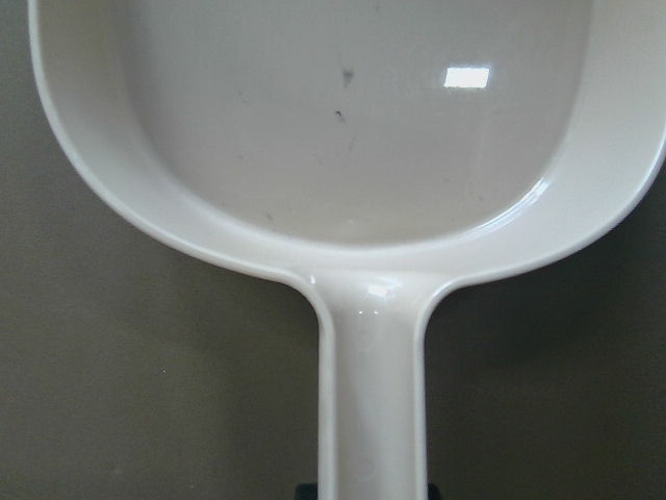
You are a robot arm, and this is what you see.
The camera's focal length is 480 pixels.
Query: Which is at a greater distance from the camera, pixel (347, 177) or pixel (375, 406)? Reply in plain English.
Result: Pixel (347, 177), I'd say.
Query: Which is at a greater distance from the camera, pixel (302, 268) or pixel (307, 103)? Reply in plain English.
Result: Pixel (307, 103), I'd say.
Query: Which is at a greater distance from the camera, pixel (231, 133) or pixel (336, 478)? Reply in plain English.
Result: Pixel (231, 133), I'd say.
